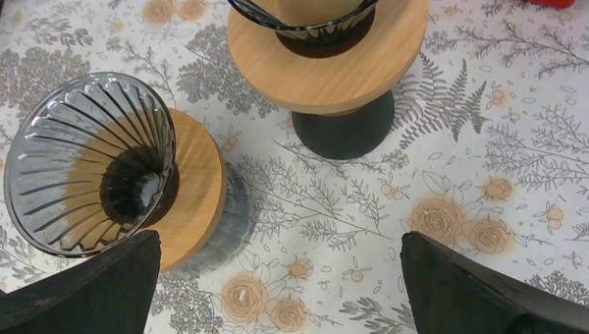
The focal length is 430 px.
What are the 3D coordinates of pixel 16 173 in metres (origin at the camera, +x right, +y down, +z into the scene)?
(-0.164, 0.004, 0.243)

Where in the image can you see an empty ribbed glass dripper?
(90, 162)

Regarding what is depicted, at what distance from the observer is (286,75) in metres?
0.248

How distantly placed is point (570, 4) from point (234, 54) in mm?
301

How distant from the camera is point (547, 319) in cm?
7.1

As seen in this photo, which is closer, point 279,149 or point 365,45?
point 365,45

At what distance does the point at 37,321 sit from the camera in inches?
2.90

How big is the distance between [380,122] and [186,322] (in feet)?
0.778

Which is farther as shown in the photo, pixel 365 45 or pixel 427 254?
pixel 365 45

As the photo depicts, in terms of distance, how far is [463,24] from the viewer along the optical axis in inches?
15.61

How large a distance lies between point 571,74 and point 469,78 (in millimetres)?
80

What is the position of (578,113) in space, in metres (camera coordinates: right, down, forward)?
(0.231, -0.043, 0.352)

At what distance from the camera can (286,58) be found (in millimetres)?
252

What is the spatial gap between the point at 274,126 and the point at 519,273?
9.36 inches

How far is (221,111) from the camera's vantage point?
16.40 inches

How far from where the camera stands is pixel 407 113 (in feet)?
1.246

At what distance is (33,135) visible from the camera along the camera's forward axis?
25.4 centimetres

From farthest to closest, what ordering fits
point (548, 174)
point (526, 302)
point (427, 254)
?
point (548, 174) → point (427, 254) → point (526, 302)
